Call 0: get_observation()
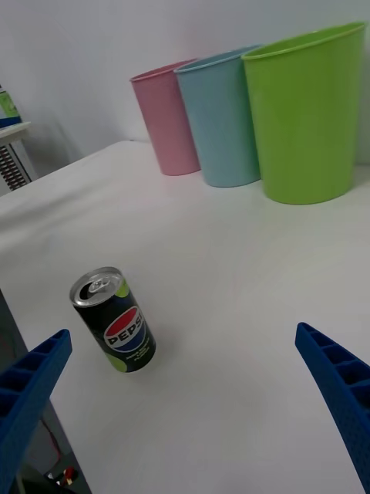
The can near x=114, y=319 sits 27.1cm from the camera.
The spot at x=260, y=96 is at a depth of 42.8cm.
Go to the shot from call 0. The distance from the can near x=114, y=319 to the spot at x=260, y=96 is 36.5cm.
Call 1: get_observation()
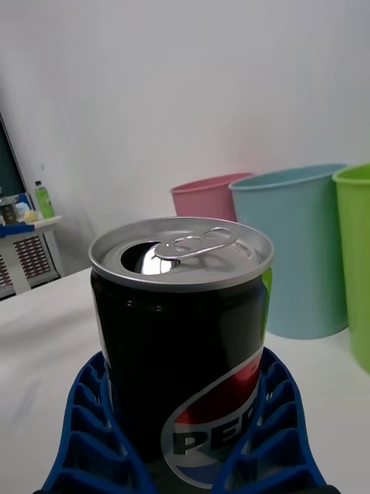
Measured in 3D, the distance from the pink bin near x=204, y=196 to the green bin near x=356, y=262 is 26.1cm.
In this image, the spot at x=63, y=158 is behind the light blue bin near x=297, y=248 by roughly 126.2cm.
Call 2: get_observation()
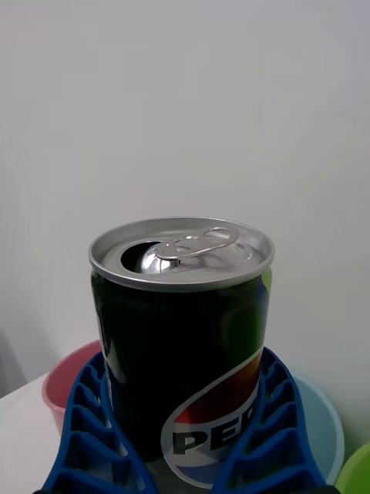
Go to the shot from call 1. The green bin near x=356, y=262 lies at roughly 31.1cm from the camera.
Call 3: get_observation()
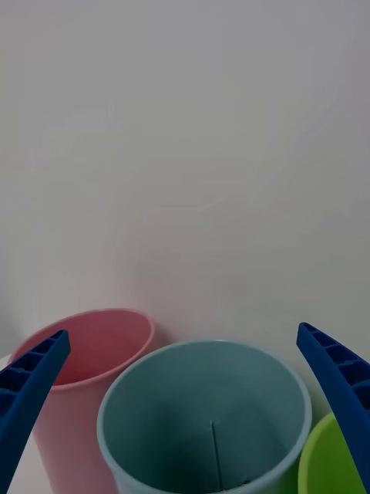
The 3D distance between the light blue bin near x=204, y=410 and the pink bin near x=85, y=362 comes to 19.6cm.
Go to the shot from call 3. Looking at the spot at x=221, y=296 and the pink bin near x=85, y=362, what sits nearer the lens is the spot at x=221, y=296.
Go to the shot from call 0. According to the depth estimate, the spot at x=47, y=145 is 205.3cm from the camera.
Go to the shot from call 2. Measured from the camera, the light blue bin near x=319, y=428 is 24.4cm away.
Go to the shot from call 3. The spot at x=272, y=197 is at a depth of 26.2cm.
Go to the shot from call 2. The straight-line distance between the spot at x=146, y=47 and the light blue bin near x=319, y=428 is 39.5cm.
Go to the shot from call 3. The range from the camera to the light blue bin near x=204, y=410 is 32.7cm.
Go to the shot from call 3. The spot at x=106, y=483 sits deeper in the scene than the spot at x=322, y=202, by 7.9cm.
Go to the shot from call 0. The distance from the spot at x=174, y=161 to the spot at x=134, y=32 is 40.5cm.
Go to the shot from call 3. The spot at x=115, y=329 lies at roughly 43.5cm from the camera.
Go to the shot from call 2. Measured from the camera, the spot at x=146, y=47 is 31.6cm away.
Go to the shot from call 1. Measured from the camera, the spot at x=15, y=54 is 171.5cm away.
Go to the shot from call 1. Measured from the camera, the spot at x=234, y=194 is 41.9cm away.
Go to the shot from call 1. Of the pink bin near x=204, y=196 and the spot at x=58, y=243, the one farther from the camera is the spot at x=58, y=243.
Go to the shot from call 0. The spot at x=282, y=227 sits 45.0cm from the camera.
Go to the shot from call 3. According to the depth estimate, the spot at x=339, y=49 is 20.4cm from the camera.
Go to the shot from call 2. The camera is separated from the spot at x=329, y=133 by 22.0cm.
